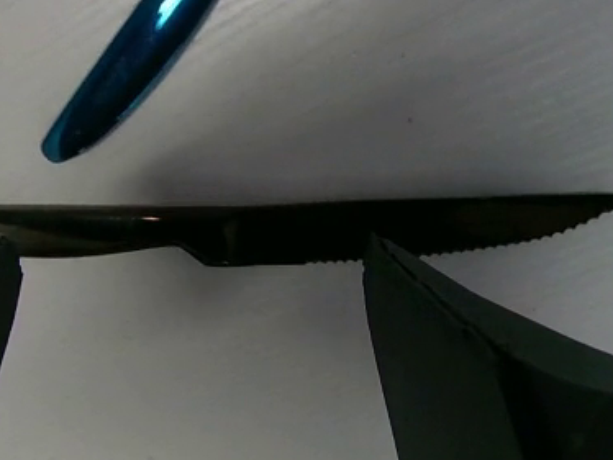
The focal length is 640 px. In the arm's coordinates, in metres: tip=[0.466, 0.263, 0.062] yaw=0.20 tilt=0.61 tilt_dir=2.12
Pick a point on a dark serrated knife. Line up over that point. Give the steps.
Dark serrated knife: at (289, 231)
Where the gripper would land: (233, 192)
Error right in the image ≈ 0.017 m
Error up in the image ≈ -0.010 m
Image right, in the arm's axes = (cos(yaw), sin(yaw)) = (cos(0.20), sin(0.20)) = (0.980, 0.199)
Image up, in the arm's axes = (-sin(yaw), cos(yaw)) = (-0.199, 0.980)
Move = error right × image right + error up × image up = 0.017 × (0.980, 0.199) + (-0.010) × (-0.199, 0.980) = (0.019, -0.006) m
Goal = tip + move = (0.466, 0.263) + (0.019, -0.006) = (0.485, 0.257) m
Distance to move = √(0.019² + (-0.006)²) = 0.01992 m
Already lined up (within 0.02 m)? 0.01992 < 0.02, so yes
